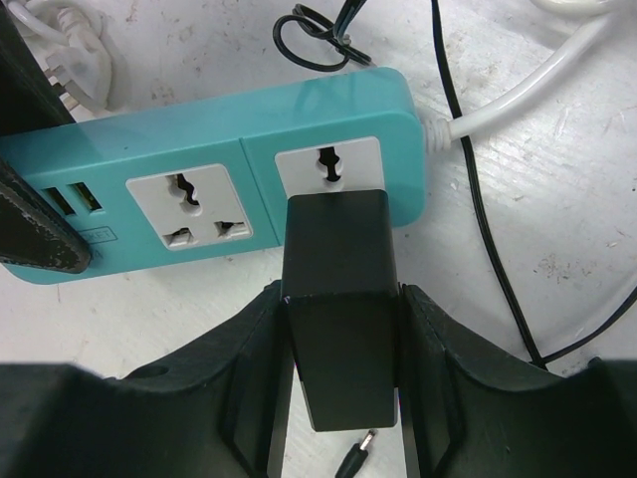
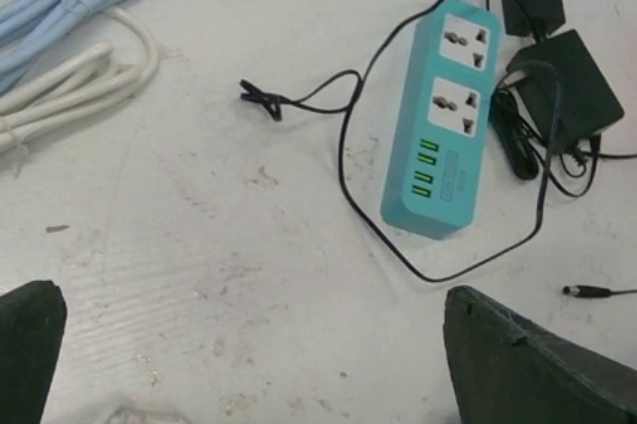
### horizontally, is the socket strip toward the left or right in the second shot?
Right.

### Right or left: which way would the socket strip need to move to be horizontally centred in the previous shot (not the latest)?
Right.

